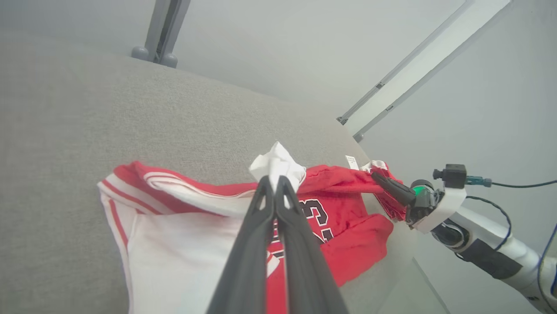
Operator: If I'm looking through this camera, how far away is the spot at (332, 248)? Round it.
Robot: 31 cm
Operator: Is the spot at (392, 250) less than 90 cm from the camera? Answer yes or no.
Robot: yes
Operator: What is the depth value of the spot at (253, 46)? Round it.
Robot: 70 cm
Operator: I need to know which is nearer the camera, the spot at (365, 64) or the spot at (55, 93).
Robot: the spot at (55, 93)
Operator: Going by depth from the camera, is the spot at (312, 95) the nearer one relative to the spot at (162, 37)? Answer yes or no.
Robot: no
